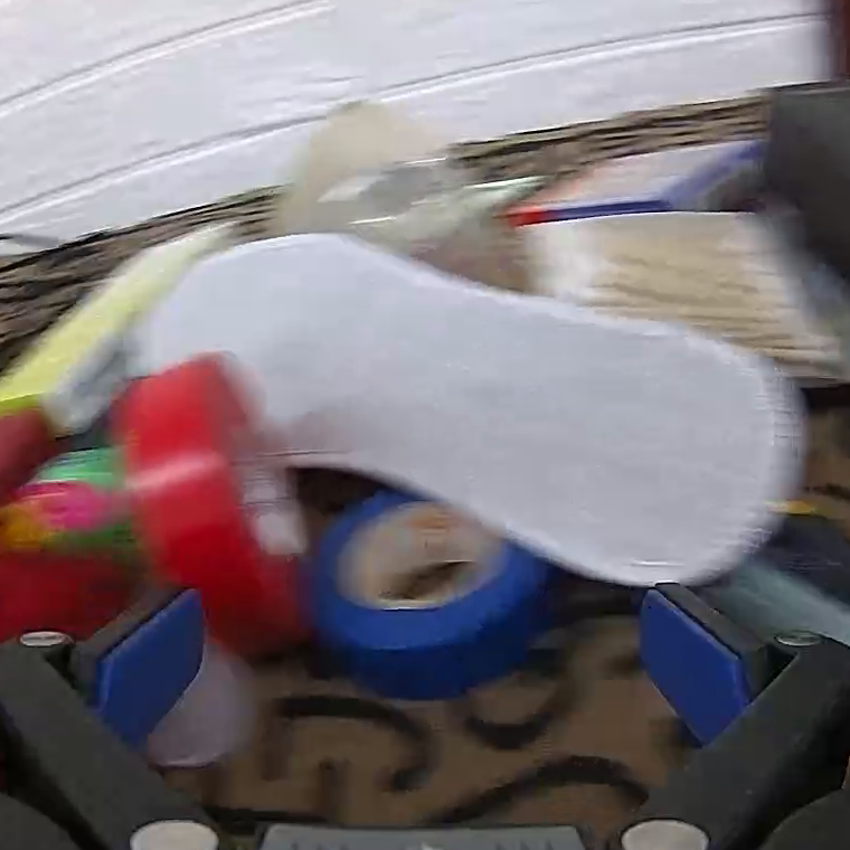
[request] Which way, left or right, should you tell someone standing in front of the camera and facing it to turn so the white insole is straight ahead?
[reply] Left.
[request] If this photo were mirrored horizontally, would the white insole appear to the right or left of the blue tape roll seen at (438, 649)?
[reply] Left.
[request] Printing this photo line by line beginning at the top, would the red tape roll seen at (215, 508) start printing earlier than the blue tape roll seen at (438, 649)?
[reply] Yes.
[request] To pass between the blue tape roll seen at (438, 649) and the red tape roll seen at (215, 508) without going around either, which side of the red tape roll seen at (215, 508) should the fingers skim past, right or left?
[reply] Right.
